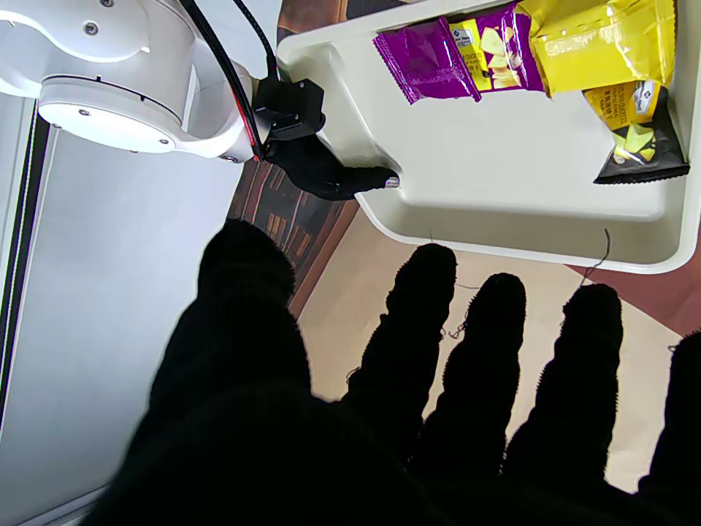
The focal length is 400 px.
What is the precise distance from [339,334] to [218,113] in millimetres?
854

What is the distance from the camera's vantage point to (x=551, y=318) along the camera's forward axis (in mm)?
717

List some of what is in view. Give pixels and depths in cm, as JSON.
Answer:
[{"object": "tray", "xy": [513, 176], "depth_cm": 35.4}]

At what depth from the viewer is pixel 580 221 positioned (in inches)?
13.40

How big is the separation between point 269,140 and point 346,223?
2.613 ft

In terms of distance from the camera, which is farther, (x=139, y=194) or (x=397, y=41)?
(x=139, y=194)

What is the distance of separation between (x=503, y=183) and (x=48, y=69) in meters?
0.343

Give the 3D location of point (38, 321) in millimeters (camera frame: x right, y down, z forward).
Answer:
(-744, 140, 1068)

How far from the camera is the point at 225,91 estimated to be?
1.069ft

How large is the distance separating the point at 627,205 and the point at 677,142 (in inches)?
4.41

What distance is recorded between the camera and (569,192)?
1.103ft

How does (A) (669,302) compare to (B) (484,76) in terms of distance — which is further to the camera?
(A) (669,302)

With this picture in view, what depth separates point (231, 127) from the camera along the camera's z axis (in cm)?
32.6

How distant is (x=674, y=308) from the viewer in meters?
0.564

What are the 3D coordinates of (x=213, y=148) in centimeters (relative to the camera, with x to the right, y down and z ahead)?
(-10.7, -9.1, 33.7)

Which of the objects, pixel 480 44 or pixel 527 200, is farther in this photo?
pixel 527 200

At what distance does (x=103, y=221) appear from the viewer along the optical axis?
1.045 m

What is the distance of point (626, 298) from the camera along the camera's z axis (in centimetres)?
61.9
